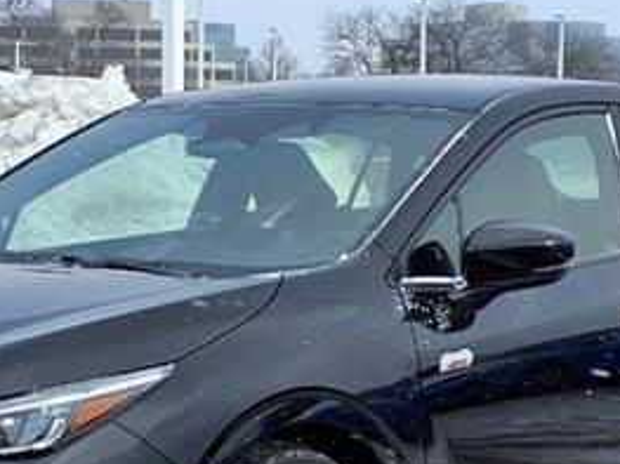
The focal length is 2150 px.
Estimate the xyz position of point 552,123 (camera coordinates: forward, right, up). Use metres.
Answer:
(5.99, 0.67, 0.30)

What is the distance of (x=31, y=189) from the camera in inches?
245

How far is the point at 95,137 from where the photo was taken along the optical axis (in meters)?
6.46

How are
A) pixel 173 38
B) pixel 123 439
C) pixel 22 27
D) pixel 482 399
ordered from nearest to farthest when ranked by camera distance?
pixel 123 439 → pixel 482 399 → pixel 173 38 → pixel 22 27

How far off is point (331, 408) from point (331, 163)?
0.96 meters

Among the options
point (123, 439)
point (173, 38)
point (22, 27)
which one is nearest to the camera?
point (123, 439)

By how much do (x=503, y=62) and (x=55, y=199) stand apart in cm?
6547

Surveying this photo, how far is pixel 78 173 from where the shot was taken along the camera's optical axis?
621cm

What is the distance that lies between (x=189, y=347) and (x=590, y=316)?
1.40m

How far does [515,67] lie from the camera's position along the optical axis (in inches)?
2876

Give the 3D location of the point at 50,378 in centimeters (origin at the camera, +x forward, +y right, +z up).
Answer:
(453, -55, -31)

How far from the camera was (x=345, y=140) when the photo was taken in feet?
19.0

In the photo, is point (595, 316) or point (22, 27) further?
point (22, 27)

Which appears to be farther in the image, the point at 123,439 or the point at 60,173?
the point at 60,173

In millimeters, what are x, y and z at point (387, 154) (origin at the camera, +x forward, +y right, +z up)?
(5656, 203, 203)

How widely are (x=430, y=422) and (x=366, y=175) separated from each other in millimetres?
740

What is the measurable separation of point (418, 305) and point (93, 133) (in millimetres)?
1603

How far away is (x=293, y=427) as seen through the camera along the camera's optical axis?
4865 mm

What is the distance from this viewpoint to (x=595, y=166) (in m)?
6.08

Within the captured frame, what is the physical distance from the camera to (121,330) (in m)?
4.70

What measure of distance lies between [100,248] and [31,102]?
8.91m

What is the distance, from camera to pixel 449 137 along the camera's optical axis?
18.6ft

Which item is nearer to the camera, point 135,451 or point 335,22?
point 135,451
